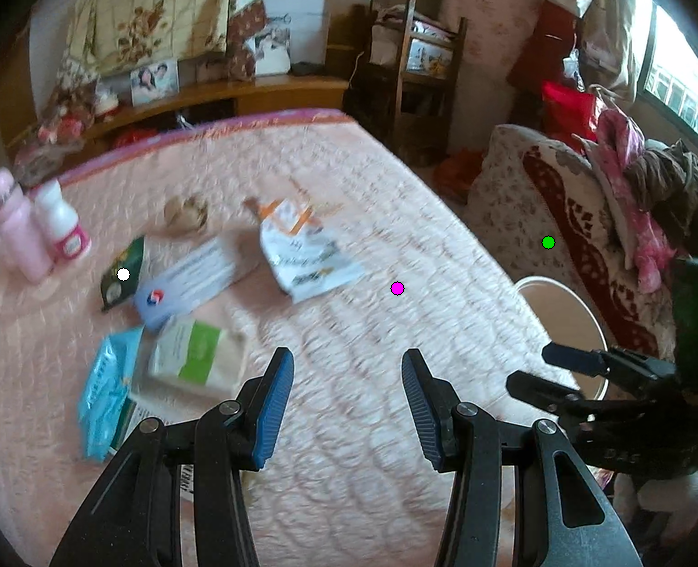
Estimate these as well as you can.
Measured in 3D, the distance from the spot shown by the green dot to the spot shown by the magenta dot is 67.4 centimeters.
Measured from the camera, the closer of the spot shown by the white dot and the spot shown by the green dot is the spot shown by the white dot.
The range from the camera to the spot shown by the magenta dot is 26.5 centimeters.
